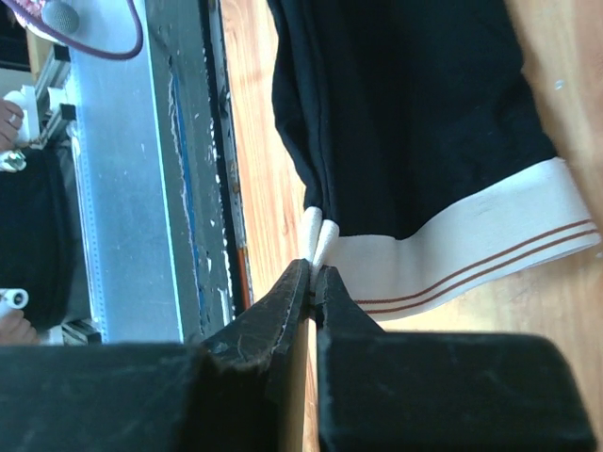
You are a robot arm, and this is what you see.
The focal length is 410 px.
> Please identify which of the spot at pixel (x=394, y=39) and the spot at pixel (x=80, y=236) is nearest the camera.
the spot at pixel (x=394, y=39)
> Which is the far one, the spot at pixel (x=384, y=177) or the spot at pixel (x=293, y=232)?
the spot at pixel (x=293, y=232)
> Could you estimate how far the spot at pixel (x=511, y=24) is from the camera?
162 mm
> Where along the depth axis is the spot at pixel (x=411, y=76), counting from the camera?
191 mm
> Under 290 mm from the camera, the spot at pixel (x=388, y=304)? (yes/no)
yes
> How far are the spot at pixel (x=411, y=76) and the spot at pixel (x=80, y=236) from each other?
821 mm
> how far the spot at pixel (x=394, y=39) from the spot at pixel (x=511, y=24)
53 mm
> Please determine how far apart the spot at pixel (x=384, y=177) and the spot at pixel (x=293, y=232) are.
127 mm
